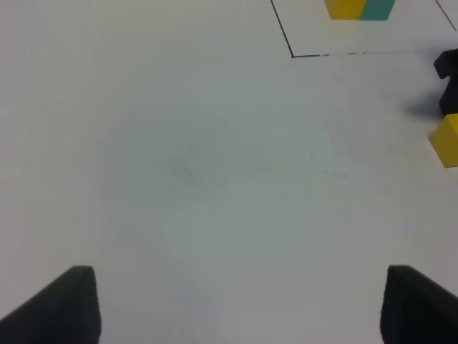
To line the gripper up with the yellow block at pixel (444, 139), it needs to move 21cm right.
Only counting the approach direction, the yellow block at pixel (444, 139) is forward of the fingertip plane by 31cm.
